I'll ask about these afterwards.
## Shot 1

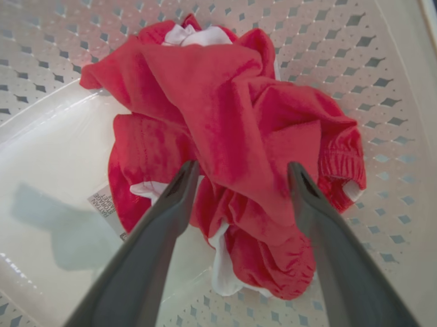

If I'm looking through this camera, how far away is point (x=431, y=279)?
~9.5 cm
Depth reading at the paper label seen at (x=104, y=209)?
~19.8 cm
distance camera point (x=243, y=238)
~13.8 cm
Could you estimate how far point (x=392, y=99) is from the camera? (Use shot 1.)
~11.6 cm
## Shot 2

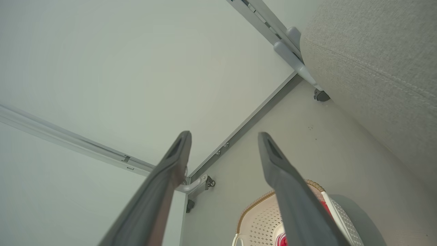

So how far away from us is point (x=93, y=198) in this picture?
~77.7 cm
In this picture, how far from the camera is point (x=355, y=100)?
~28.4 cm
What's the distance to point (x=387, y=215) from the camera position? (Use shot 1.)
~12.7 cm
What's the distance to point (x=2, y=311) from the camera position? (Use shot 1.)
~15.3 cm
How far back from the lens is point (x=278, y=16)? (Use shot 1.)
~14.3 cm
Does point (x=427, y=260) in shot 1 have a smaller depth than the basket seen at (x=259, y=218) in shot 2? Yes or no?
yes
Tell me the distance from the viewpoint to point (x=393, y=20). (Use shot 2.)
~19.9 cm
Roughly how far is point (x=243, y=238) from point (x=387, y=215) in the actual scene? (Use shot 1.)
~9.2 cm
